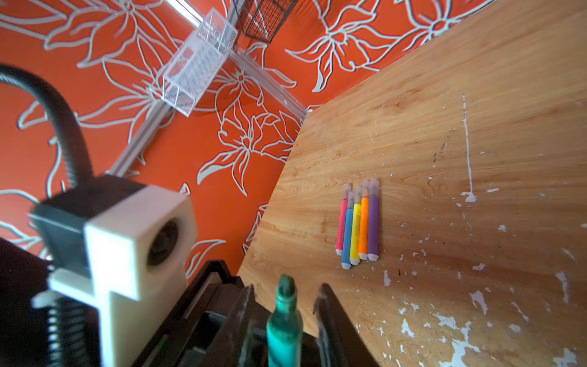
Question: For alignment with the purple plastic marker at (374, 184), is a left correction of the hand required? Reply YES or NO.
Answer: NO

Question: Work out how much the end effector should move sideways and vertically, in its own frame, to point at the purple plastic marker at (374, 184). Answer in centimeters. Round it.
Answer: right 16 centimeters, down 9 centimeters

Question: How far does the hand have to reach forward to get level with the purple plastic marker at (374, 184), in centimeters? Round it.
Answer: about 26 centimeters

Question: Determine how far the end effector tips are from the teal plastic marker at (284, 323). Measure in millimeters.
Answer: about 13 millimeters

